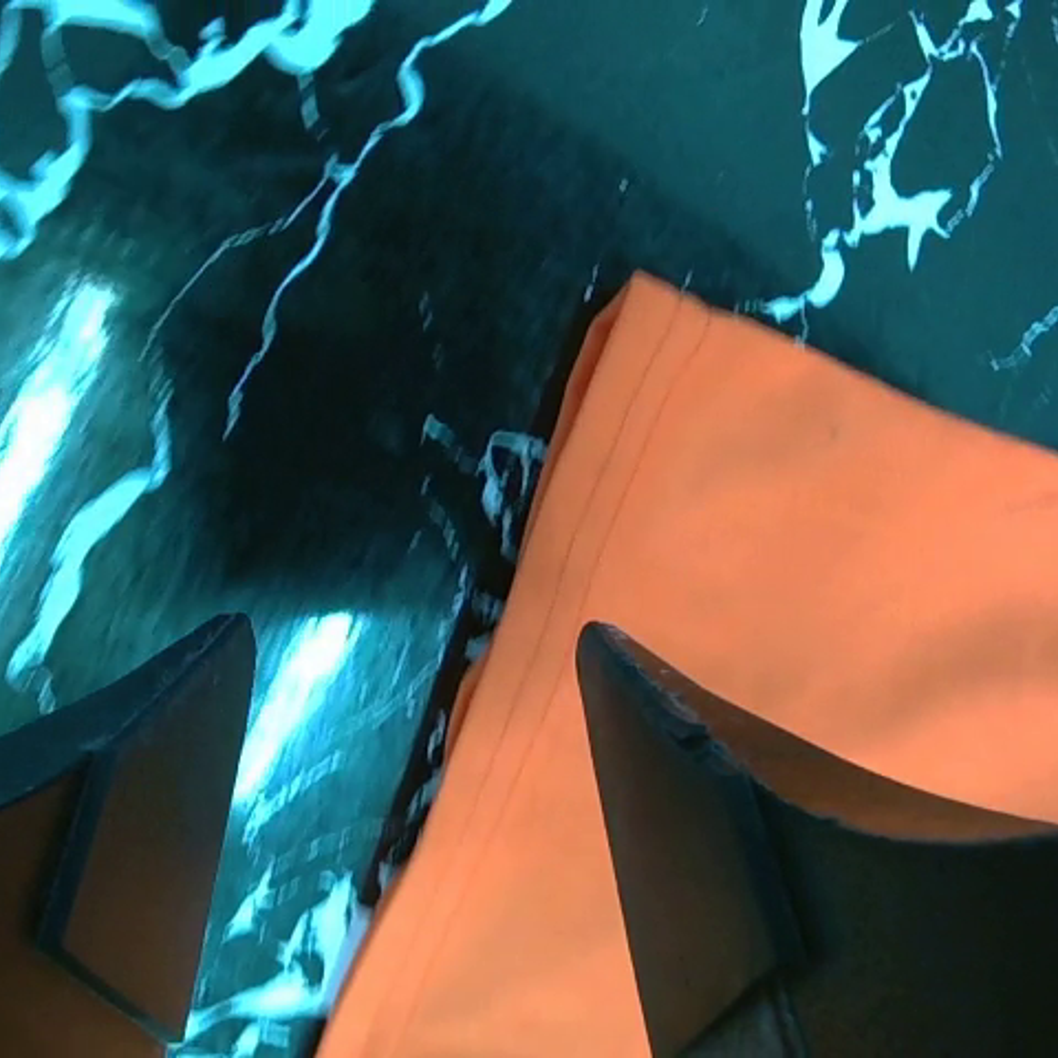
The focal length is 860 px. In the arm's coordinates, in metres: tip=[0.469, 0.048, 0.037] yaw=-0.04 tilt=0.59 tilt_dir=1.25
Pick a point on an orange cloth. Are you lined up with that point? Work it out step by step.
Orange cloth: pixel (887, 574)
Going straight down, the gripper lands at: (395, 600)
Offset right in the picture ≈ 0.105 m
Offset up in the picture ≈ 0.003 m
Picture right, in the arm's axes = (cos(yaw), sin(yaw)) = (cos(-0.04), sin(-0.04)) = (0.999, -0.040)
Picture up, in the arm's axes = (-sin(yaw), cos(yaw)) = (0.040, 0.999)
Move = offset right * picture right + offset up * picture up = 0.105 * (0.999, -0.040) + 0.003 * (0.040, 0.999) = (0.105, -0.001) m
New position = tip + move = (0.469, 0.048) + (0.105, -0.001) = (0.574, 0.047) m
Length of the move = sqrt(0.105^2 + (-0.001)^2) = 0.105 m
Lined up (within 0.02 m)? 0.105 >= 0.02, so no
